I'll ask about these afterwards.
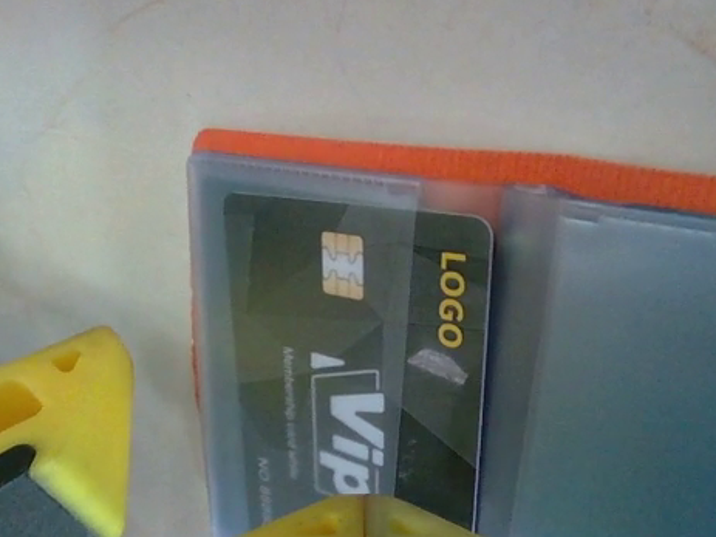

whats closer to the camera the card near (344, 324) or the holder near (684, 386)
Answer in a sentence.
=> In the comparison between the card near (344, 324) and the holder near (684, 386), the closer to the camera is the holder.
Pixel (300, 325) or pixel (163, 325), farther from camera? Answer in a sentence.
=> Comparing pixel (163, 325) and pixel (300, 325), the more distant object is pixel (163, 325).
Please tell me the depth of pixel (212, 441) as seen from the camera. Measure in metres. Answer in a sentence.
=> Pixel (212, 441) appears at a camera distance of 0.150 m.
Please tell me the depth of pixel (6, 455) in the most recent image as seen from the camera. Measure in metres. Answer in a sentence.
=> Pixel (6, 455) in the most recent image sits 0.092 m from the camera.
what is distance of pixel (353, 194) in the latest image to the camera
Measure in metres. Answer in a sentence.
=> Pixel (353, 194) in the latest image lies at roughly 0.111 m from the camera.
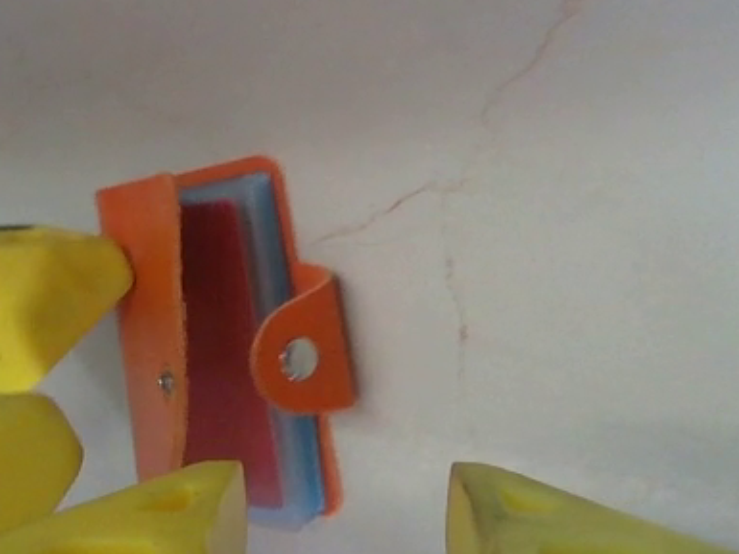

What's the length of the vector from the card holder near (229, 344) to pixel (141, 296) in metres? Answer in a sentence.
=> The card holder near (229, 344) and pixel (141, 296) are 0.030 m apart.
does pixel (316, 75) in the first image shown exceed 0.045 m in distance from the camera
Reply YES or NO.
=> YES
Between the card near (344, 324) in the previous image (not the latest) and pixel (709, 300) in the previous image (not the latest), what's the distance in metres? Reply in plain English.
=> Straight-line distance, the card near (344, 324) in the previous image (not the latest) to pixel (709, 300) in the previous image (not the latest): 0.062 m.
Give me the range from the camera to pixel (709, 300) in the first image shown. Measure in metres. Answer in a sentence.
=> The distance between the camera and pixel (709, 300) in the first image shown comes out to 0.082 m.
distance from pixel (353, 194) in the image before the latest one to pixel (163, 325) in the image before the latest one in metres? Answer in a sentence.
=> Measured point to point, pixel (353, 194) in the image before the latest one and pixel (163, 325) in the image before the latest one are 0.071 m apart.
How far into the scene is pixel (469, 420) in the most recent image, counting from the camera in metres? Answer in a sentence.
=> The scene depth at pixel (469, 420) in the most recent image is 0.183 m.
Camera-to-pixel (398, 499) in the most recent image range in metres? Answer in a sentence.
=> The distance from the camera to pixel (398, 499) in the most recent image is 0.200 m.
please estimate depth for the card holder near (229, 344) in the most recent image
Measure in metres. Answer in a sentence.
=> The range from the camera to the card holder near (229, 344) in the most recent image is 0.206 m.
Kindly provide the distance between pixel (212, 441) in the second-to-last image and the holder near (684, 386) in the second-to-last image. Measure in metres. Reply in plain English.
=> Straight-line distance, pixel (212, 441) in the second-to-last image to the holder near (684, 386) in the second-to-last image: 0.109 m.
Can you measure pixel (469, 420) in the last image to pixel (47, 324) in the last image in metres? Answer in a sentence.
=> The distance separating pixel (469, 420) in the last image and pixel (47, 324) in the last image is roughly 0.119 m.
